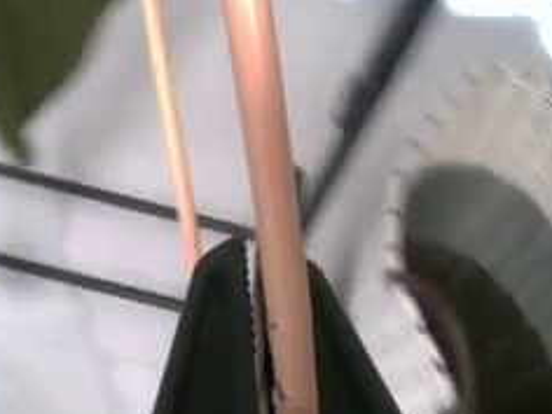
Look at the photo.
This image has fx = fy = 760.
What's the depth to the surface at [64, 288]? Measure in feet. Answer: 3.6 feet
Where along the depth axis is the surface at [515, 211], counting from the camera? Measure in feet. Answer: 3.3 feet
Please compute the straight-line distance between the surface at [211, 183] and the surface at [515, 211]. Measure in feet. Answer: 1.6 feet
